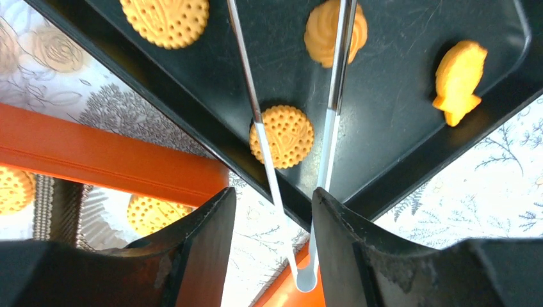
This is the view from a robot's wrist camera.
Depth reading at the black tray at (x=397, y=51)? A rough figure will do. Answer in a sentence.
The z-distance from the camera to the black tray at (x=397, y=51) is 20 cm.
Could you estimate how far the surface at (x=145, y=201) is from the camera? A rough figure will do. Answer in a sentence.
The surface at (x=145, y=201) sits 21 cm from the camera.
please estimate depth for the surface at (x=408, y=169)
A rough figure will do. Answer in a sentence.
Measured from the camera, the surface at (x=408, y=169) is 23 cm away.
